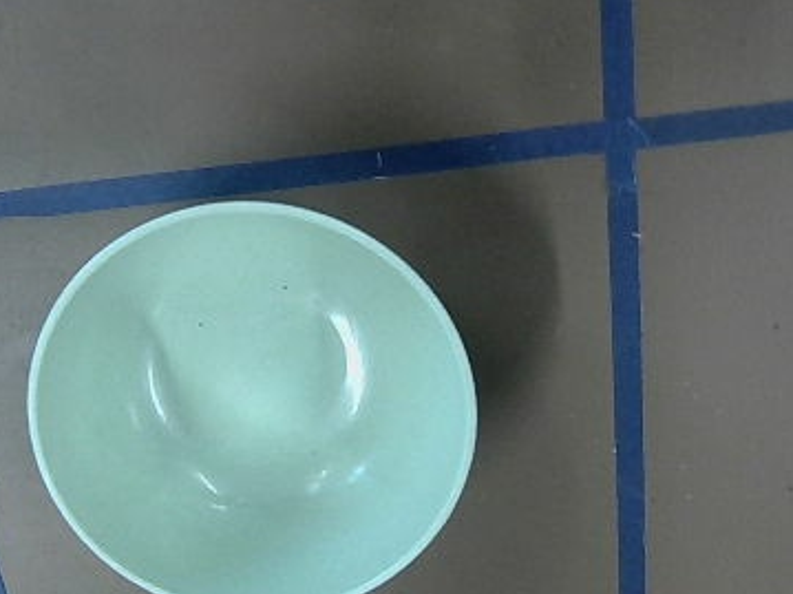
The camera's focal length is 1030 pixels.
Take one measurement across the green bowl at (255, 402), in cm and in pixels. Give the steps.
Physical size ≈ 13.5 cm
Edge pixels: (29, 410), (476, 410)
Apparent size = 476 - 29 = 447 px
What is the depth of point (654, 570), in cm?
38.7
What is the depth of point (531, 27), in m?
0.325
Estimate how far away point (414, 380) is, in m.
0.334
